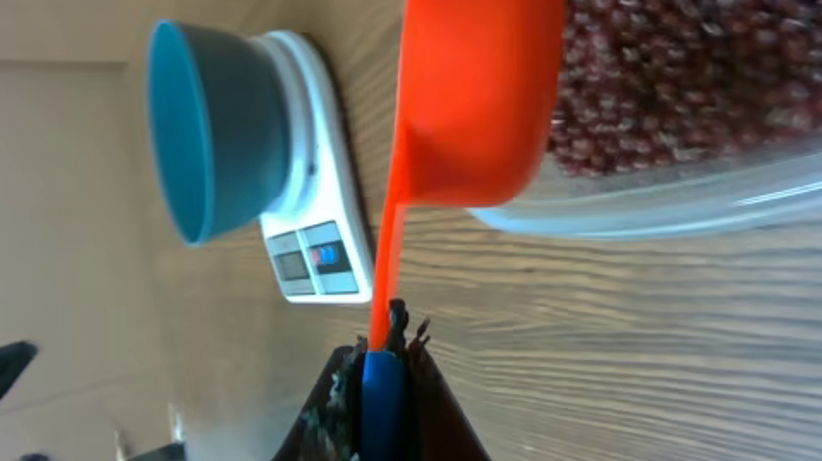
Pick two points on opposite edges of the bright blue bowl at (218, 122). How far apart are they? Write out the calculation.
Real size ≈ 13.6 cm
Opposite edges: (202, 30), (235, 227)
Size in the image = √((235 - 202)² + (227 - 30)²) = 200 px
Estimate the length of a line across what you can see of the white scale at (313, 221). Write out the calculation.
Real size ≈ 21.1 cm
Opposite edges: (269, 34), (330, 303)
Size in the image = √((330 - 269)² + (303 - 34)²) = 276 px
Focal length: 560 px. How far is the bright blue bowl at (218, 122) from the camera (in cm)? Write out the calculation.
Distance = focal length × real size / size in the image = 560 × 13.6 / 200 = 38.1 cm
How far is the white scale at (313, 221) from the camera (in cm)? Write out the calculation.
Distance = focal length × real size / size in the image = 560 × 21.1 / 276 = 42.8 cm
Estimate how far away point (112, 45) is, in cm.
101.2
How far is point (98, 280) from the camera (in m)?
1.071
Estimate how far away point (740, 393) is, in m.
0.201
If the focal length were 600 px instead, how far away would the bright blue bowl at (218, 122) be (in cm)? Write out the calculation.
Distance = focal length × real size / size in the image = 600 × 13.6 / 200 = 40.8 cm
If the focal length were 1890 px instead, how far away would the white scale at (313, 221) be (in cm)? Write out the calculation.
Distance = focal length × real size / size in the image = 1890 × 21.1 / 276 = 144.5 cm
